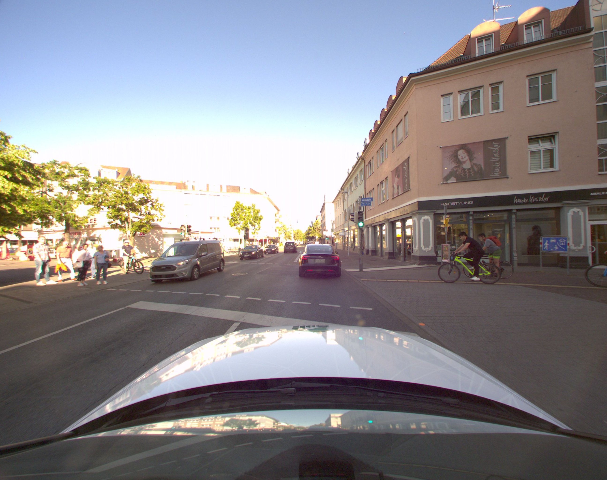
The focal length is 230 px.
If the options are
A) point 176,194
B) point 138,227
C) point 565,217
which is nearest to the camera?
point 565,217

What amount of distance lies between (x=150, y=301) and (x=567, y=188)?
1827 cm

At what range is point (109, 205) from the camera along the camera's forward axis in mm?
18361

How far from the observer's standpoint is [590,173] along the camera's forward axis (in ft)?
35.6

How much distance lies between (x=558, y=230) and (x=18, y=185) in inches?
965

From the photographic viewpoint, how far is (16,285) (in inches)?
380

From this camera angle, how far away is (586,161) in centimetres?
1091

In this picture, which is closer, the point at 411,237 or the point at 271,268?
the point at 271,268

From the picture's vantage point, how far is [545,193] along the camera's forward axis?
1136cm

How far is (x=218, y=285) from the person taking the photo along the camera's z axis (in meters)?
8.62

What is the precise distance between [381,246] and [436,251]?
7.89m

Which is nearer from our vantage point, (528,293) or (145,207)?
(528,293)

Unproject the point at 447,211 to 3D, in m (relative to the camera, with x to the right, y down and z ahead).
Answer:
(8.01, -1.56, 12.97)

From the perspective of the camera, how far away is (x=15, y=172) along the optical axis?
869cm

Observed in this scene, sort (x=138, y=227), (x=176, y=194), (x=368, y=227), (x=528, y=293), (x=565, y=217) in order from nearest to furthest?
(x=528, y=293) < (x=565, y=217) < (x=138, y=227) < (x=368, y=227) < (x=176, y=194)

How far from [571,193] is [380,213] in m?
11.2

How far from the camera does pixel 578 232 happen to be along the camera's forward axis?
1093 centimetres

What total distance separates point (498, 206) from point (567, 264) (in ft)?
13.0

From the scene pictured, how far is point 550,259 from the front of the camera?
11636 millimetres

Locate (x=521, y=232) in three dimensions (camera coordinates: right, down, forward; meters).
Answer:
(11.26, -0.32, 11.97)

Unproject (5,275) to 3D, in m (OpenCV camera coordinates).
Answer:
(-19.16, 2.28, 14.37)

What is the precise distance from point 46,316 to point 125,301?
150cm

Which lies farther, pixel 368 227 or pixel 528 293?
pixel 368 227
